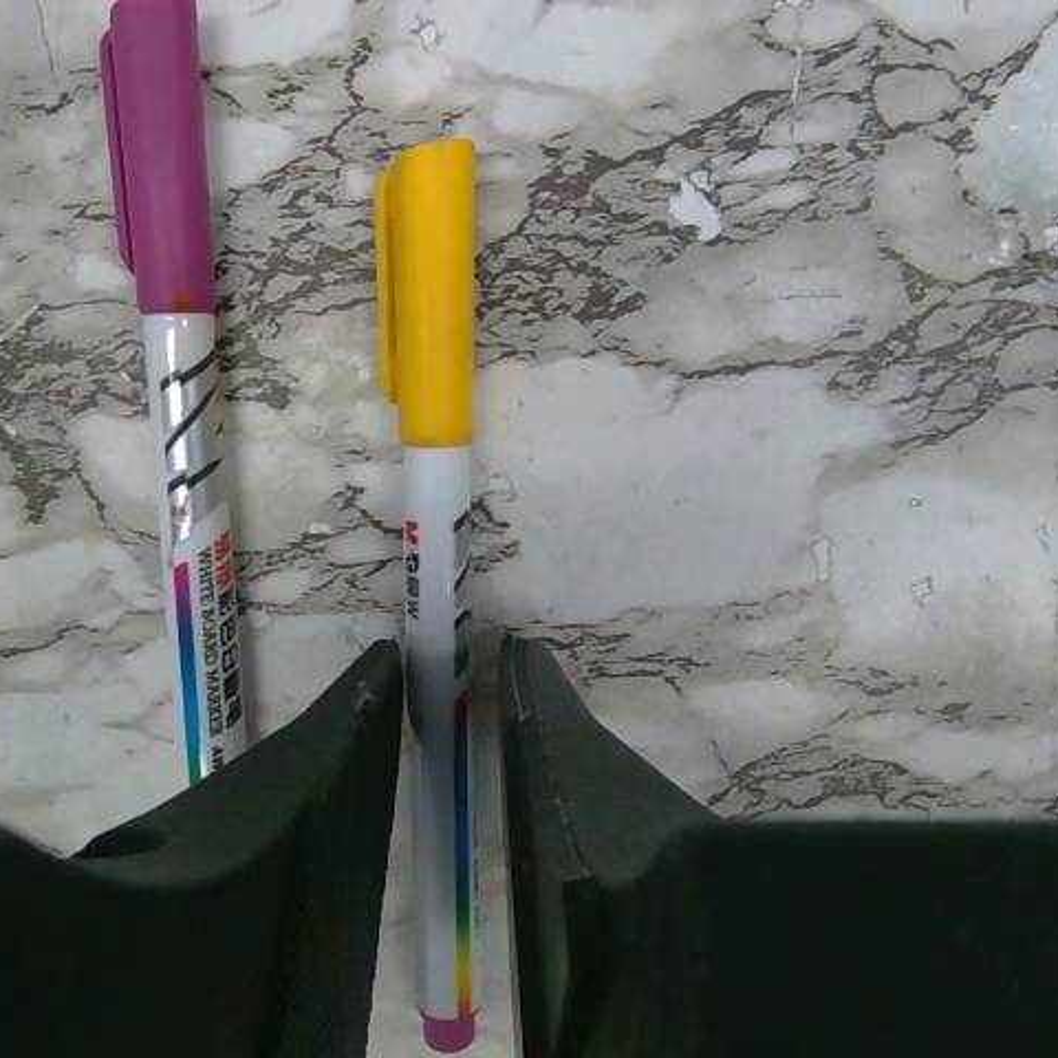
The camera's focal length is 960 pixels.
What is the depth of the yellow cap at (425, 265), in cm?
12.8
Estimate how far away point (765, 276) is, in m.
0.14
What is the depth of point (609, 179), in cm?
14.0
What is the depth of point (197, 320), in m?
0.14
